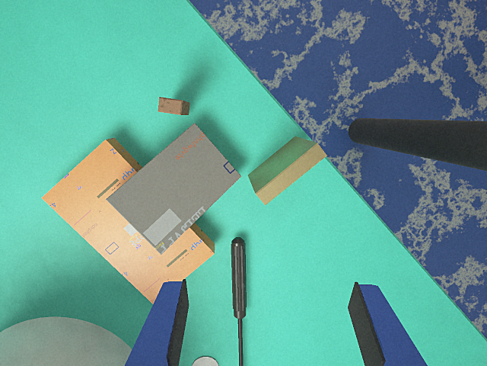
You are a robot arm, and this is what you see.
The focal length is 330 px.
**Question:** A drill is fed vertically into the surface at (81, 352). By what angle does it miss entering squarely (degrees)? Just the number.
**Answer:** 88

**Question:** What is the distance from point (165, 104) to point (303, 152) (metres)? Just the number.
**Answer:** 0.094

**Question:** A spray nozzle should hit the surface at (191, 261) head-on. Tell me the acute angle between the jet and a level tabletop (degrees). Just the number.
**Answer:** 90

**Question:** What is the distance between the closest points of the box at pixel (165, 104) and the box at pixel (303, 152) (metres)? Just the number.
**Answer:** 0.068

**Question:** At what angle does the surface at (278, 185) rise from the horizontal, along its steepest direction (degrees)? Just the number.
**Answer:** 0

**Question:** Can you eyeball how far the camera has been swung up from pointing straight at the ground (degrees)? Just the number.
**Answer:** 12

